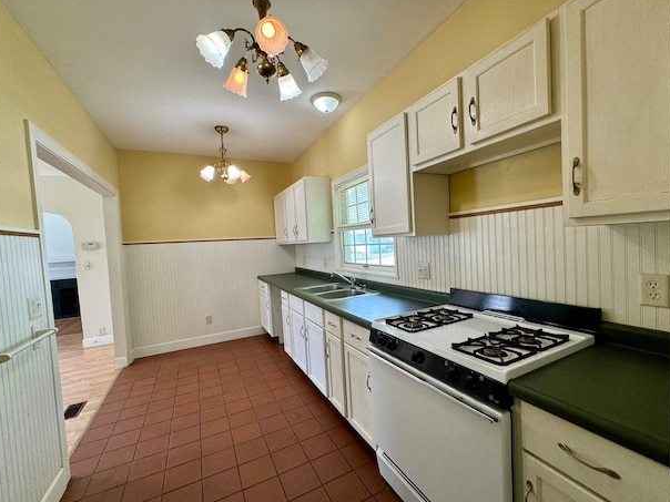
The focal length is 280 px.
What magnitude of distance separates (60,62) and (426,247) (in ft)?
8.88

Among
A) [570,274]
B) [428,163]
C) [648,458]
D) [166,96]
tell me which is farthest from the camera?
[166,96]

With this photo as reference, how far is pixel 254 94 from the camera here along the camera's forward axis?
2376 mm

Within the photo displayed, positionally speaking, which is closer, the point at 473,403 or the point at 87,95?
the point at 473,403

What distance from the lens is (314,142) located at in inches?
141

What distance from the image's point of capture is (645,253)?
101cm

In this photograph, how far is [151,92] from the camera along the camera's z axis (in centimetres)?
229

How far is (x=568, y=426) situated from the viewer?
2.52 ft

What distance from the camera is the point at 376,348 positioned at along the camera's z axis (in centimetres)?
149

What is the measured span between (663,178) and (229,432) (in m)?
2.59

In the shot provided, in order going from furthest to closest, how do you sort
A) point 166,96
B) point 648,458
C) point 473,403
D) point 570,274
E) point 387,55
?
point 166,96 → point 387,55 → point 570,274 → point 473,403 → point 648,458

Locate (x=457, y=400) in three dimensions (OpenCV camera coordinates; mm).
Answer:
(447, 545, 1024)

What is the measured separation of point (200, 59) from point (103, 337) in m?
4.20

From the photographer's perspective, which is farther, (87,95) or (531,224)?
(87,95)

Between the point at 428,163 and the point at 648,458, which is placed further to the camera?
the point at 428,163

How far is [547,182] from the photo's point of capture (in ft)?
4.27

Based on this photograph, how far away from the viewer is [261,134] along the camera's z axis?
10.7ft

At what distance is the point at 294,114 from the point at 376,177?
4.37ft

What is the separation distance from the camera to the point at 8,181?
139 centimetres

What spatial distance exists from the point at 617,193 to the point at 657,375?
22.9 inches

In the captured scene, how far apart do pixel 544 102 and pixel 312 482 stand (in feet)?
6.92

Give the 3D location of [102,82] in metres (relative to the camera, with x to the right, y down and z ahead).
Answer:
(-1.70, -1.24, 2.13)

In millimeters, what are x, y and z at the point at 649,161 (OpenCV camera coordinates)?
(882, -251, 788)
